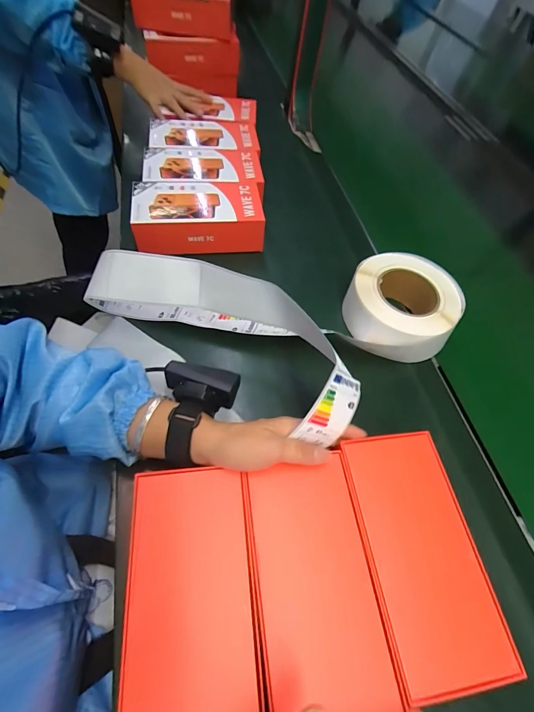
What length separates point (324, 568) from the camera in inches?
10.78

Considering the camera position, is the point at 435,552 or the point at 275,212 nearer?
the point at 435,552

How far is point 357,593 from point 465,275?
1706mm

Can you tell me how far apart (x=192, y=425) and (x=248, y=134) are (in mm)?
539

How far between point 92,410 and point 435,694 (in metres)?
0.322

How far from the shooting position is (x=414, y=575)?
27.6 cm

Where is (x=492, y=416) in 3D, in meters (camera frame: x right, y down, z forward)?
(0.612, 0.165, 0.919)

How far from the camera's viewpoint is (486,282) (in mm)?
1569

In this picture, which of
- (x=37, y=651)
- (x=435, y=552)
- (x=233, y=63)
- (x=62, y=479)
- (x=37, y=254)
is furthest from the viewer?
(x=37, y=254)

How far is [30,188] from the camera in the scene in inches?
30.52

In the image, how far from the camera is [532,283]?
1.437 m

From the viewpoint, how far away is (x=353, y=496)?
11.61 inches

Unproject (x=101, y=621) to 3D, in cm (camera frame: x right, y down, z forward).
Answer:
(-16.4, 26.3, 33.5)

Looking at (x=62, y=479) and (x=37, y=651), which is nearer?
(x=37, y=651)

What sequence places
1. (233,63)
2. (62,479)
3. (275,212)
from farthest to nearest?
(233,63), (275,212), (62,479)

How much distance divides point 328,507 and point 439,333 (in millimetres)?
242

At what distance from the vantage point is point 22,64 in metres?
0.626

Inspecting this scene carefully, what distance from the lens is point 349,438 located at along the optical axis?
319 millimetres

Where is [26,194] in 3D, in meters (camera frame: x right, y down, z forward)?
(-1.050, -0.705, 1.480)

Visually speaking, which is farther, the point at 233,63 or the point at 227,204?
the point at 233,63

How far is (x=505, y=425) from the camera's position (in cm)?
91.1

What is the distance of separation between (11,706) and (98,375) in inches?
7.92

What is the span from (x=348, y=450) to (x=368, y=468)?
0.077ft
